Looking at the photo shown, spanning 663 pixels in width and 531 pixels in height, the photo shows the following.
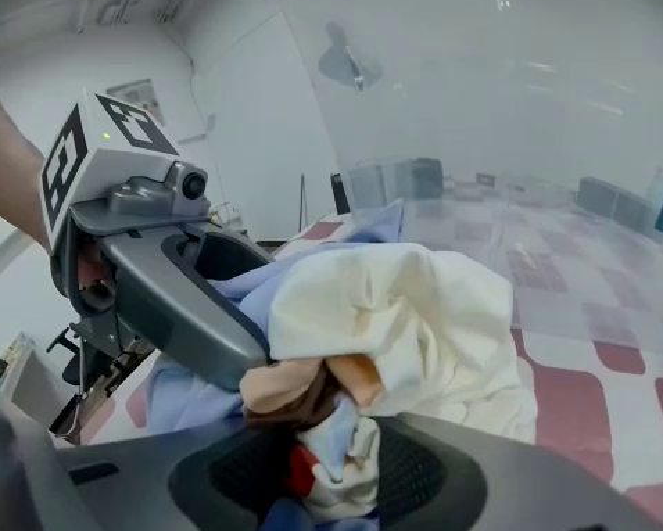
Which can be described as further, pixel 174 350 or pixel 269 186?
pixel 269 186

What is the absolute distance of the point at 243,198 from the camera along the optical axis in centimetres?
222.6

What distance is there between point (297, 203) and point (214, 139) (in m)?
1.169

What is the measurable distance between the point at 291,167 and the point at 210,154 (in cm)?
102.2

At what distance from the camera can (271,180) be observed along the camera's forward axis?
6.492ft

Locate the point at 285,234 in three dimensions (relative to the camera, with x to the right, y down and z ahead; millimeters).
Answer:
(-505, -341, 2293)

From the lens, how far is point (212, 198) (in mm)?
2136

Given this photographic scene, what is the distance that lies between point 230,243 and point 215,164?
2.557 m

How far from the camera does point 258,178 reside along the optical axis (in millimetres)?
2017

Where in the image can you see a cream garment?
(400, 312)

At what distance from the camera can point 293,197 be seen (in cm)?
199.0

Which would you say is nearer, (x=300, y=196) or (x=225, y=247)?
(x=225, y=247)

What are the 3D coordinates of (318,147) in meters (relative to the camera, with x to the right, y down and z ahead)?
(-0.103, -0.954, 1.633)

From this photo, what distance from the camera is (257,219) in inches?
91.42

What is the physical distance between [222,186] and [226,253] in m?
2.531

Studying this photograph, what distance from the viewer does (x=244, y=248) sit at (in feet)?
0.488

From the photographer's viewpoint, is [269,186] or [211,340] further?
[269,186]

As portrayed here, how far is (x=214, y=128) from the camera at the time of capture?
73.93 inches
